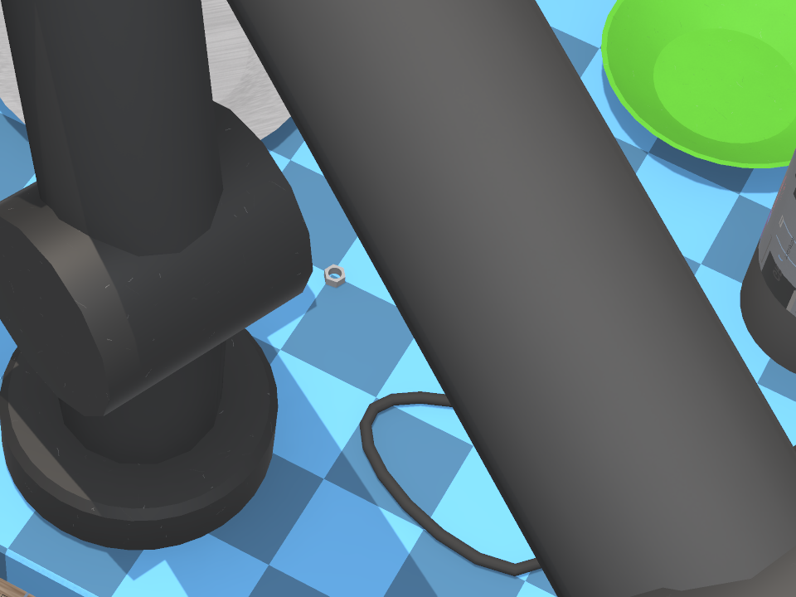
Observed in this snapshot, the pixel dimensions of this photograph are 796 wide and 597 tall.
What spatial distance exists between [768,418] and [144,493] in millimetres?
461

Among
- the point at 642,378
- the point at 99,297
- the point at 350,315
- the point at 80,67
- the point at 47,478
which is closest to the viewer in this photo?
the point at 642,378

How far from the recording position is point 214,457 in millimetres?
1004

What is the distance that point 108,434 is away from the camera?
0.981 m

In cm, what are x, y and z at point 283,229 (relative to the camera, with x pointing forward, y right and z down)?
(91.2, -4.7, -2.8)

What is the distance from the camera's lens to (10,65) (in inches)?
45.31

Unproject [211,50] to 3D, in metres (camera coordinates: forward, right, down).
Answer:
(1.183, -0.099, -0.132)

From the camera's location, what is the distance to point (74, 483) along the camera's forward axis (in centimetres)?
98.9

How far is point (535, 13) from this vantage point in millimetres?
602

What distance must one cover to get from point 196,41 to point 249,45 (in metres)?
0.355

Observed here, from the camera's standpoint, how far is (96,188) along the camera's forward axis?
0.854 m

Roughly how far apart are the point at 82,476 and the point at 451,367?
436mm

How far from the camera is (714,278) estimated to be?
3.728ft

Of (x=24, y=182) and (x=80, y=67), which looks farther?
(x=24, y=182)

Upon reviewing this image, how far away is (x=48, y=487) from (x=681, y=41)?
44.8cm

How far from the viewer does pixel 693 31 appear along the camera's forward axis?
122.7 cm

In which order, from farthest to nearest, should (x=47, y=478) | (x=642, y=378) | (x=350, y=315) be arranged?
(x=350, y=315) > (x=47, y=478) > (x=642, y=378)

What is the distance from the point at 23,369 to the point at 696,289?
49.7cm

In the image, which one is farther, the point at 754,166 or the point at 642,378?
the point at 754,166

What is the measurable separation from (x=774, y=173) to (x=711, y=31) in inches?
3.85

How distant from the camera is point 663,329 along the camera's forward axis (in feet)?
1.878

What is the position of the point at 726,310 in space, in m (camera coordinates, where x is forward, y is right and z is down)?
(1.126, 0.166, 0.006)
